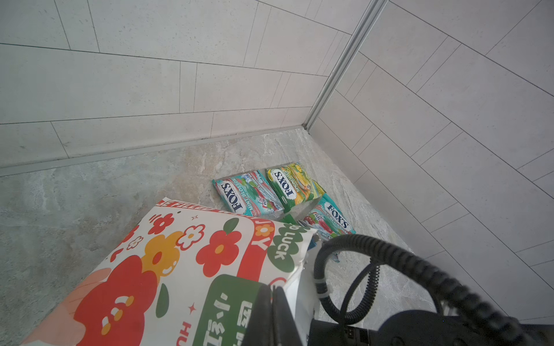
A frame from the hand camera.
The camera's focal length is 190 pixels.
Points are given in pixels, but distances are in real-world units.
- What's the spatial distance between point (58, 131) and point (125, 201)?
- Approximately 17.8 cm
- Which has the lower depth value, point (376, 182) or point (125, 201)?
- Point (125, 201)
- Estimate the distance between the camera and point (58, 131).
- Approximately 38.3 cm
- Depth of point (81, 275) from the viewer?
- Approximately 30.8 cm
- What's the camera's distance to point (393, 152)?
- Approximately 67.6 cm
